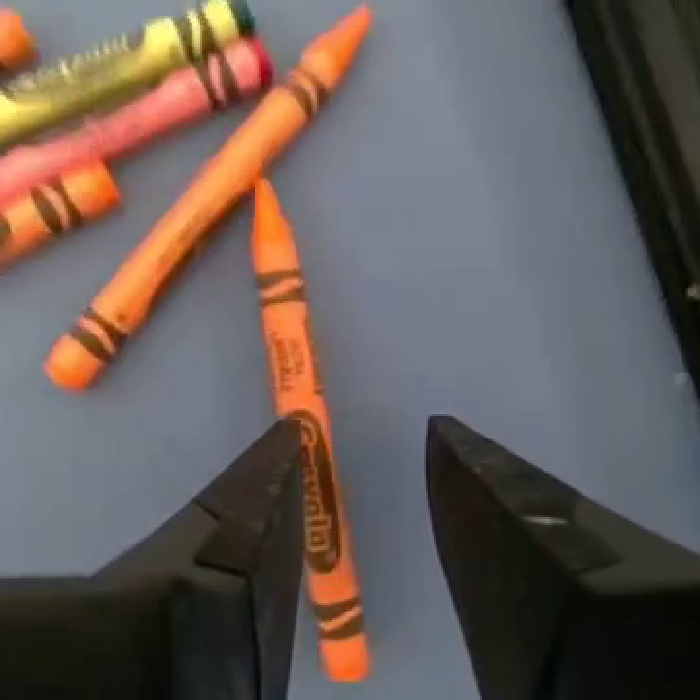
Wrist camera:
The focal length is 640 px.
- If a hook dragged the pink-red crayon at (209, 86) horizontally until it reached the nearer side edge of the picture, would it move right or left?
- Left.
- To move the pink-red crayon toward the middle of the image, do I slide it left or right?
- Right.
